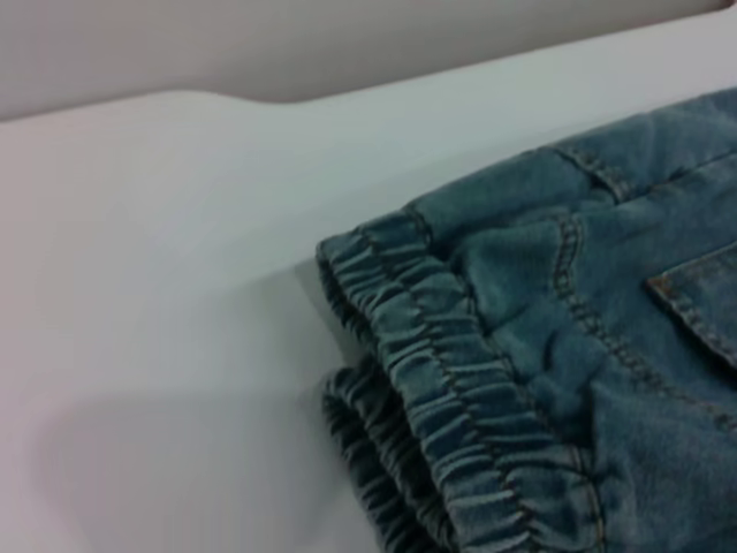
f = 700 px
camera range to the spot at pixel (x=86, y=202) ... 28.4 cm
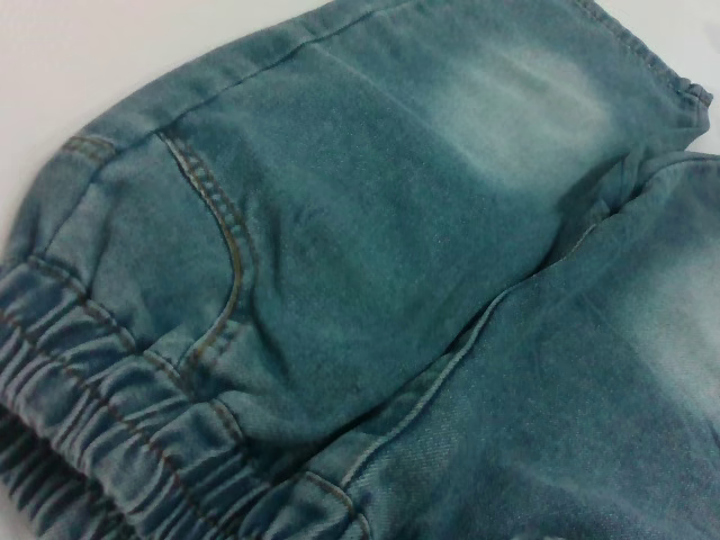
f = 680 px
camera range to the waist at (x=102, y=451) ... 20.5 cm
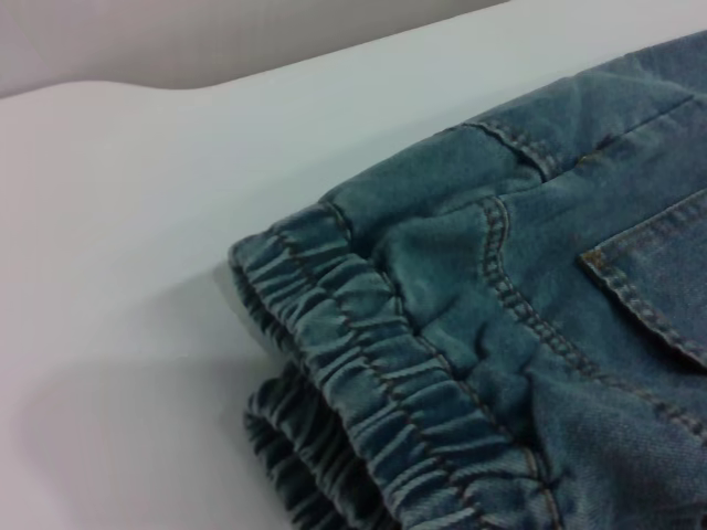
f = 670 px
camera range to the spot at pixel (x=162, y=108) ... 29.9 cm
